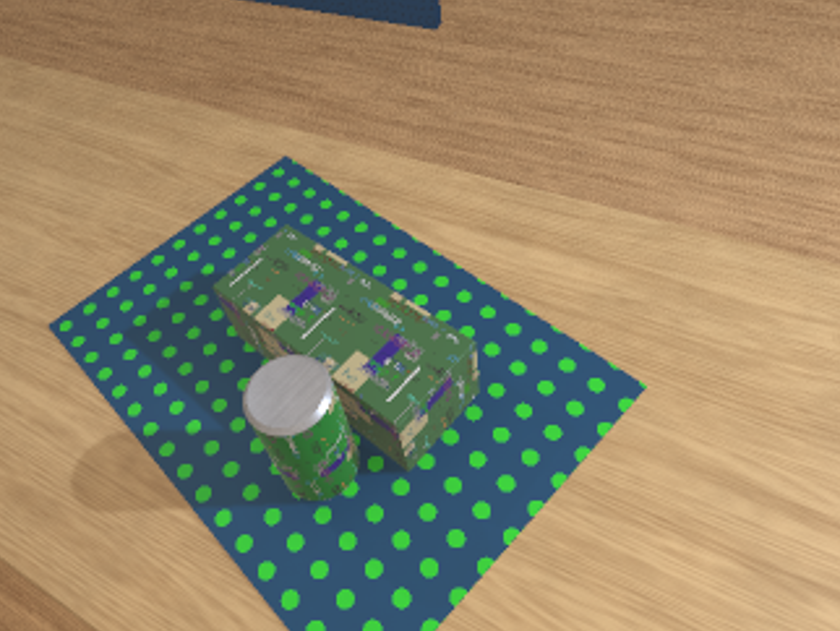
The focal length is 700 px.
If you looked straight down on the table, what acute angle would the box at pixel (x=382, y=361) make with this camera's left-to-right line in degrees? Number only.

40

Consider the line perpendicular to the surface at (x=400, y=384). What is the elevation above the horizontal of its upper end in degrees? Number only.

90

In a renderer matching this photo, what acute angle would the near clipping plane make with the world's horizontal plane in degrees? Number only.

36

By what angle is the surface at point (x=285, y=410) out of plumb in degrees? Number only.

90

